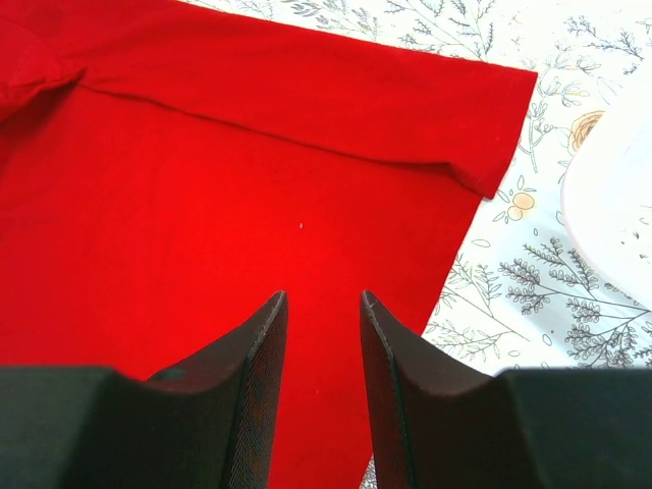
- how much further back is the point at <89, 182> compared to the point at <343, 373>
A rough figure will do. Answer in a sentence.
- It's 8 centimetres deeper.
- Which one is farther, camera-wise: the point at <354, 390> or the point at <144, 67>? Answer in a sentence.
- That's the point at <144, 67>.
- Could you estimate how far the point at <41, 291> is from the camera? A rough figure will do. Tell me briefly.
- About 32 centimetres.
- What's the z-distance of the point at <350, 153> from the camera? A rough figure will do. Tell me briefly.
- Depth: 29 centimetres.
